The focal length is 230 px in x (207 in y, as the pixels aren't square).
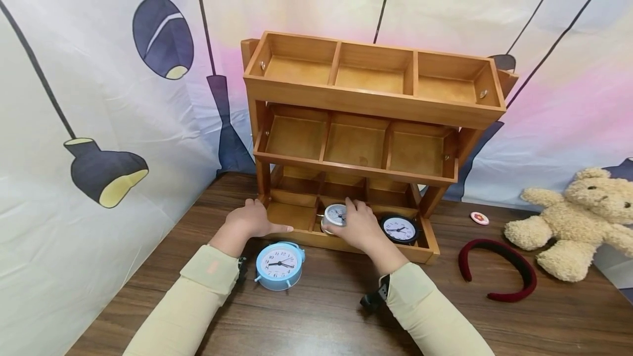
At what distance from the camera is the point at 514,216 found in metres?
0.680

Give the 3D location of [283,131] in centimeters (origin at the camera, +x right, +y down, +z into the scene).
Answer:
(-8.9, -11.3, 51.3)

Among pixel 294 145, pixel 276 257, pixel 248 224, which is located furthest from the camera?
pixel 294 145

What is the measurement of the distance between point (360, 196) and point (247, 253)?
1.158 ft

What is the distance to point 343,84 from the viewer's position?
1.360 ft

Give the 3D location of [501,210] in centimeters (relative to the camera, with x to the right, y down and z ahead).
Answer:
(53.5, 11.0, 70.2)

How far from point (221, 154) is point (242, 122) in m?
0.126

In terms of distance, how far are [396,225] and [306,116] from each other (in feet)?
1.138

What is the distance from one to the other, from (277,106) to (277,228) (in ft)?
0.928

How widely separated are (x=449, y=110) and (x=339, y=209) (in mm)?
322

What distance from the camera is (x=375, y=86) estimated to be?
41.5 cm

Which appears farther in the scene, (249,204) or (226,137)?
(226,137)

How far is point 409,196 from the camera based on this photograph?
26.37 inches

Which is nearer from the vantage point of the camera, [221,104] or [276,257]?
[276,257]

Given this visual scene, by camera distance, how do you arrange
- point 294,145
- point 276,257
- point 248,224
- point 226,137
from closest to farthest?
point 248,224 < point 276,257 < point 294,145 < point 226,137

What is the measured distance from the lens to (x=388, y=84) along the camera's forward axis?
421 millimetres

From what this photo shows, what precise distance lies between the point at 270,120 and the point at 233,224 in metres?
0.251

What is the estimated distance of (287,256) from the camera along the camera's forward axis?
0.465 metres

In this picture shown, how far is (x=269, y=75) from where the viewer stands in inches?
16.36

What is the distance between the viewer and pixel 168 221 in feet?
1.680

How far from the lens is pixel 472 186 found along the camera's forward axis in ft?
2.181

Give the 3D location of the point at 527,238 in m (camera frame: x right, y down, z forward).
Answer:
(0.476, 0.157, 0.543)
